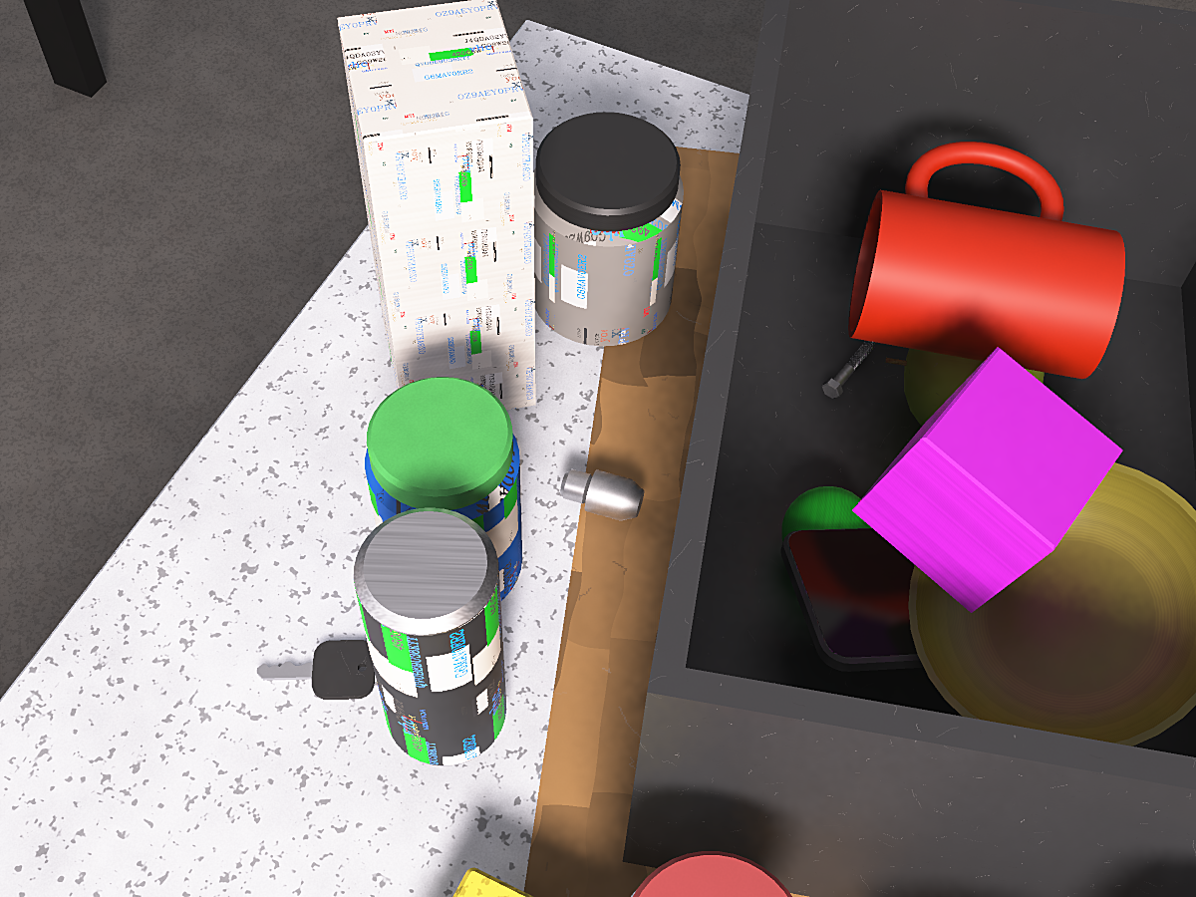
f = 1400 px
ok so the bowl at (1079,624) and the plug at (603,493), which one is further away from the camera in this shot the plug
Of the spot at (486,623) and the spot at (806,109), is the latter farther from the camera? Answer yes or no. yes
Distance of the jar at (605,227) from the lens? 659 millimeters
